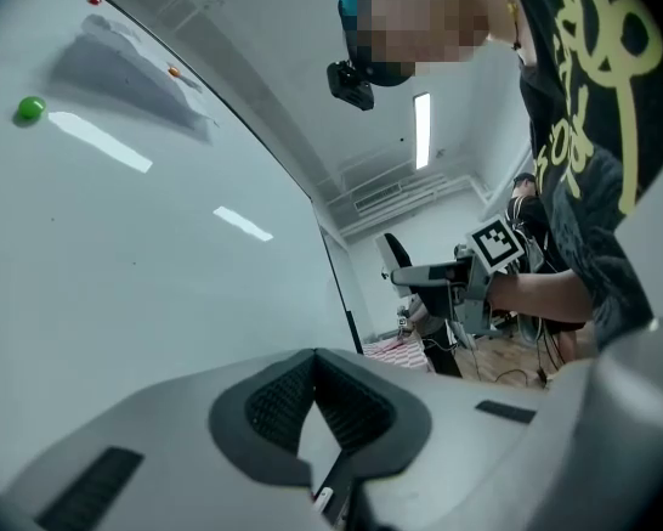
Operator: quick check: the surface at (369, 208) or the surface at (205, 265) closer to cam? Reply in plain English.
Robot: Looking at the surface at (369, 208) and the surface at (205, 265), the camera sits closer to the surface at (205, 265).
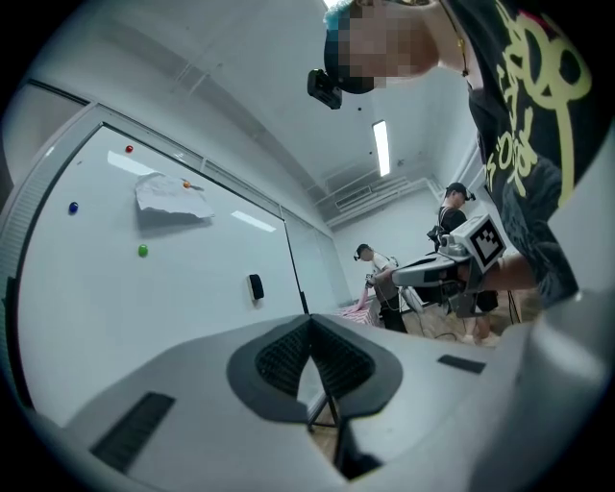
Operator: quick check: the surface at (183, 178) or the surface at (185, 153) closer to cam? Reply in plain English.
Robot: Looking at the surface at (183, 178) and the surface at (185, 153), the camera sits closer to the surface at (183, 178).
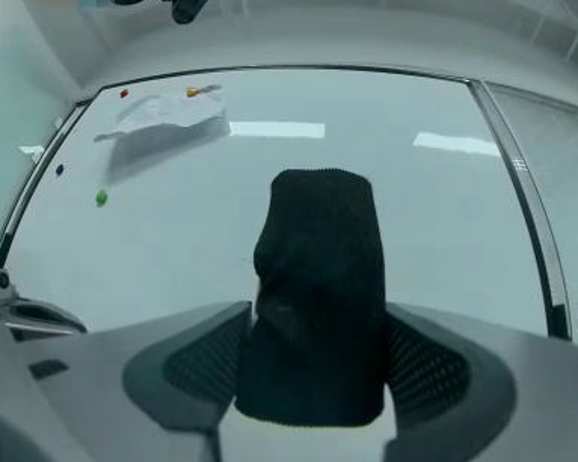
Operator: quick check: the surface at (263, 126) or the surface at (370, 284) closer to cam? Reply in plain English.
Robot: Looking at the surface at (263, 126) and the surface at (370, 284), the camera sits closer to the surface at (370, 284).
